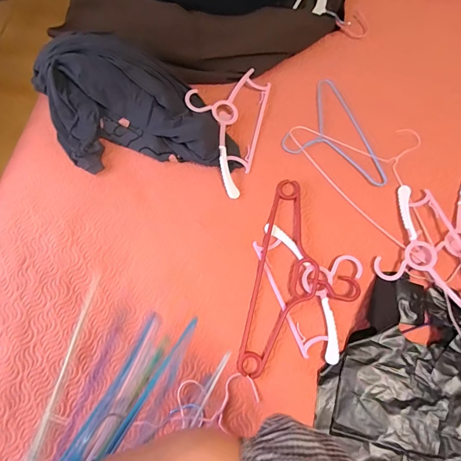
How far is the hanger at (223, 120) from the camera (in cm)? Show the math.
Edges: (189, 90), (238, 198)
Physical size ≈ 25.6 cm
Size in the image = sqrt((238 - 189)^2 + (198 - 90)^2) = 119 px
Focal length ≈ 350 px
Depth = focal length * physical size / size in the image = 350 * 25.6 / 119 = 75.3 cm
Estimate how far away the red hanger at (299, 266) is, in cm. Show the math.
Edges: (296, 181), (254, 378)
Physical size ≈ 39.0 cm
Size in the image = sqrt((296 - 254)^2 + (378 - 181)^2) = 201 px
Depth = focal length * physical size / size in the image = 350 * 39.0 / 201 = 67.9 cm
